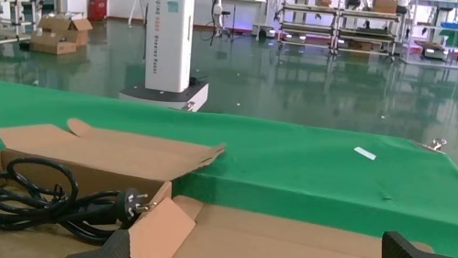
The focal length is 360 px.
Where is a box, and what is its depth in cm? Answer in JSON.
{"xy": [383, 5], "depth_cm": 579.4}
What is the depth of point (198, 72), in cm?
431.4
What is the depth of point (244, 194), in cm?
50.3
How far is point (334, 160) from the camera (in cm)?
63.4
